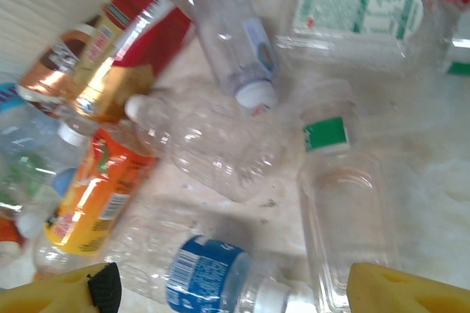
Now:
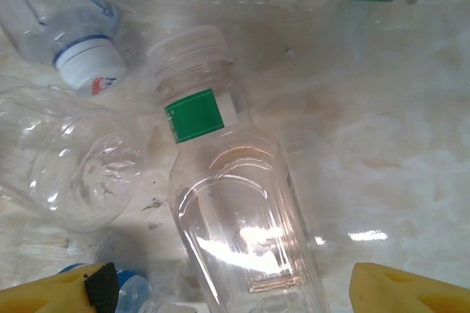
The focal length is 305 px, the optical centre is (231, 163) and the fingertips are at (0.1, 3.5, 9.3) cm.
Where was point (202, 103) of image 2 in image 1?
[333, 124]
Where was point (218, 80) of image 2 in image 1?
[344, 113]
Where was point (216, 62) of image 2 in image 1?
[344, 101]
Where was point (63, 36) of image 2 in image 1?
[245, 77]
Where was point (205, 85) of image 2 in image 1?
[336, 114]
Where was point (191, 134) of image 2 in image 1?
[320, 145]
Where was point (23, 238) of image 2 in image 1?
[162, 215]
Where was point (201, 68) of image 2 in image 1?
[334, 104]
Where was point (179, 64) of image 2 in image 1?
[318, 100]
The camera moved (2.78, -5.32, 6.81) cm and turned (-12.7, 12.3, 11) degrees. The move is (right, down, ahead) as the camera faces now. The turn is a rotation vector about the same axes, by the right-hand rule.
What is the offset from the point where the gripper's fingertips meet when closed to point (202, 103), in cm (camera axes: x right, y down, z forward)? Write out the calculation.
In image 1: (333, 124)
Lens distortion: small
Without the rotation = (333, 124) rotated by (12.7, -12.3, -11) degrees = (252, 42)
Parallax in y = 42 - 103 = -61 px
Pixels from centre = 42 - 163 = -121 px
Depth = (focal length × move down - pixels from centre × move ahead) / parallax = (305 × (-5.32) - (-121) × 6.81) / (-61) = (-1622.6 - (-824.01)) / (-61) = -798.59 / (-61) = 13.1 cm
Right of the camera = (x - centre x) × depth / focal length = (202 - 231) × 13.1 / 305 = -1.2 cm
Down from the camera = (y - centre y) × depth / focal length = (103 - 163) × 13.1 / 305 = -2.6 cm
From the fingertips = (right, down, depth) - fingertips = (-1.2, -2.6, 13.1) - (0.1, 3.5, 9.3) = (-1.3, -6.1, 3.8) cm
If I closed now, would that point be between the fingertips? no
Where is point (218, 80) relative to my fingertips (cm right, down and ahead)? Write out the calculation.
In image 1: (344, 113)
Lens distortion: small
Without the rotation = (344, 113) rotated by (12.7, -12.3, -11) degrees = (261, 29)
Parallax in y = 29 - 80 = -51 px
Pixels from centre = 29 - 163 = -134 px
Depth = (focal length × move down - pixels from centre × move ahead) / parallax = (305 × (-5.32) - (-134) × 6.81) / (-51) = (-1622.6 - (-912.54)) / (-51) = -710.06 / (-51) = 13.9 cm
Right of the camera = (x - centre x) × depth / focal length = (218 - 231) × 13.9 / 305 = -0.6 cm
Down from the camera = (y - centre y) × depth / focal length = (80 - 163) × 13.9 / 305 = -3.8 cm
From the fingertips = (right, down, depth) - fingertips = (-0.6, -3.8, 13.9) - (0.1, 3.5, 9.3) = (-0.7, -7.3, 4.6) cm
If I closed now, would that point be between the fingertips? no
